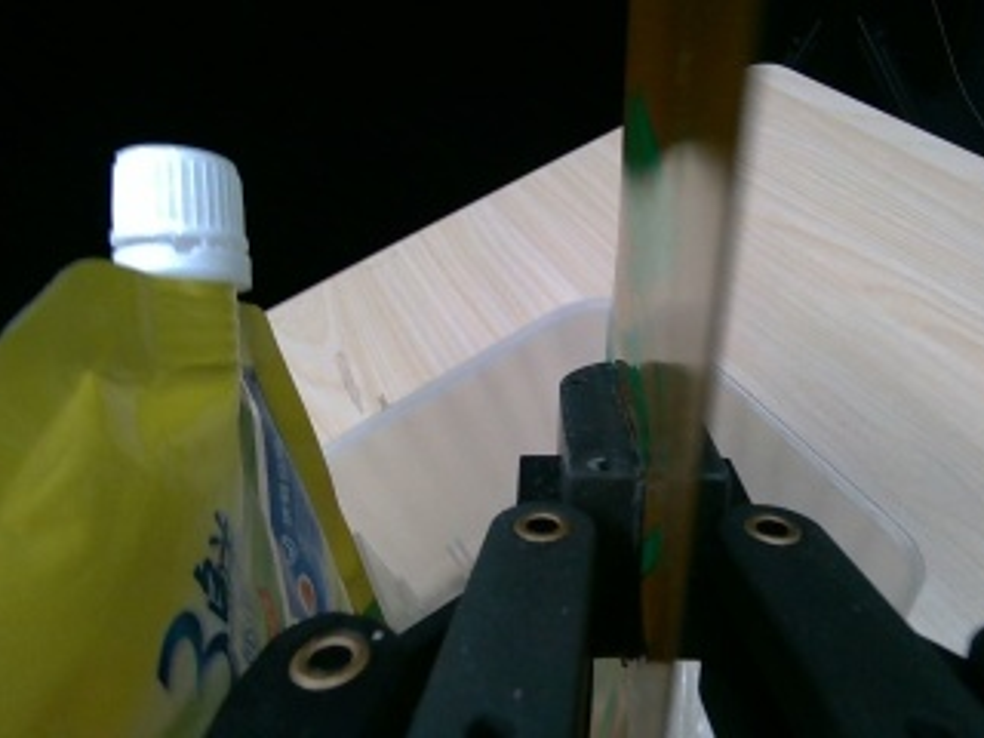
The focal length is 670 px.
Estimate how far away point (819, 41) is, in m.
1.22
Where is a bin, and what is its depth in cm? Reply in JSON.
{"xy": [515, 382], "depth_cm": 22.3}
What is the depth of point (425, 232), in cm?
41.5
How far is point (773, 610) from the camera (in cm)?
6.1
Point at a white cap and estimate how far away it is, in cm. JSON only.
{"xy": [179, 210], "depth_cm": 10.5}
